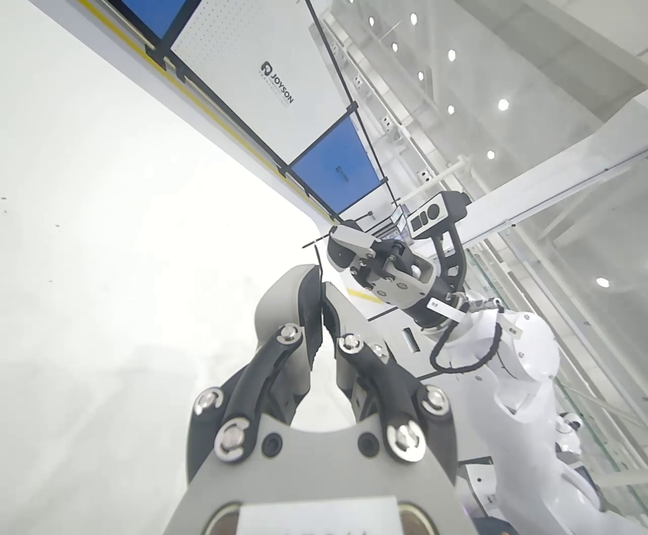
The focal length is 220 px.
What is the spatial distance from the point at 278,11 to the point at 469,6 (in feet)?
9.79

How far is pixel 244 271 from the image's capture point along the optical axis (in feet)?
1.12

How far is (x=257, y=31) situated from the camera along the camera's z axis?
4.471 ft

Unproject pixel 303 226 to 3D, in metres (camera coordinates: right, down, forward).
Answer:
(-0.034, -0.127, 0.659)

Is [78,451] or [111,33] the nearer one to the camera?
[78,451]

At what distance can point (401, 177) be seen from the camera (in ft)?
13.28

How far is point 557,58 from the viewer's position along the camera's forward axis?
2.19 meters

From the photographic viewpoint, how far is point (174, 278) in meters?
0.24

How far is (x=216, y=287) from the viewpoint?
0.28 m

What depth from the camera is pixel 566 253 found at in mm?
3181

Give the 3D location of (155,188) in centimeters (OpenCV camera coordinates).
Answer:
(-19.0, -9.7, 26.7)

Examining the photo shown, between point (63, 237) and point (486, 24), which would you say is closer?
point (63, 237)

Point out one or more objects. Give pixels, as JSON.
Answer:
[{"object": "black strip", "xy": [317, 261]}]

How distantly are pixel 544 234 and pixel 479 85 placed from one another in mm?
2267

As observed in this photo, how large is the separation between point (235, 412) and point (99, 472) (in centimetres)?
15.8

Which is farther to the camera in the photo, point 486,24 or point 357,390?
point 486,24

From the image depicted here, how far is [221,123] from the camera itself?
1.85m

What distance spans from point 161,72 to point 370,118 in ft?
12.13
